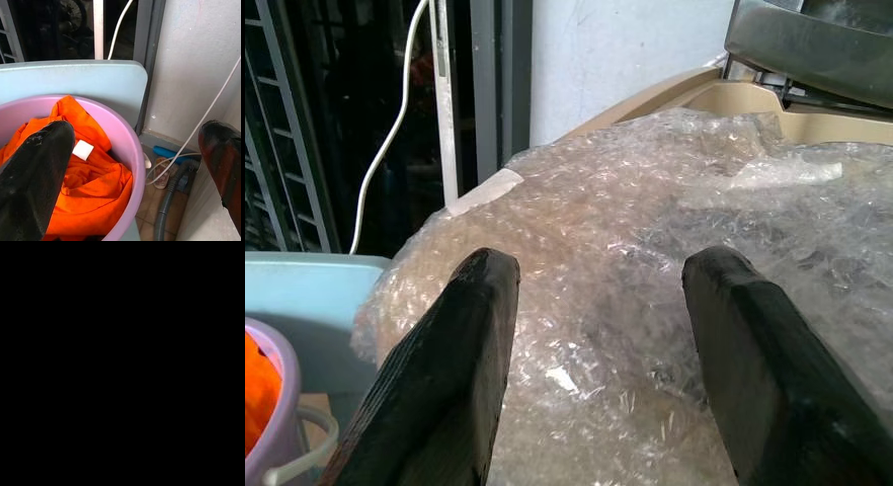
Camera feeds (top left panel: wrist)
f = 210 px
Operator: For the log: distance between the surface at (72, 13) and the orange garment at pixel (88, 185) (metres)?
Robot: 1.023 metres
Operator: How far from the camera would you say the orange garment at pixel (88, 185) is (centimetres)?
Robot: 29.8 centimetres
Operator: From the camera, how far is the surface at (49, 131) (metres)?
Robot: 0.083 metres
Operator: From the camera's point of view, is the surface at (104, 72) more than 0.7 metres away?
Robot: Nope
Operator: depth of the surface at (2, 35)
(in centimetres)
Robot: 114.2 centimetres
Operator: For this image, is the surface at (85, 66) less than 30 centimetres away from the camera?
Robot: Nope
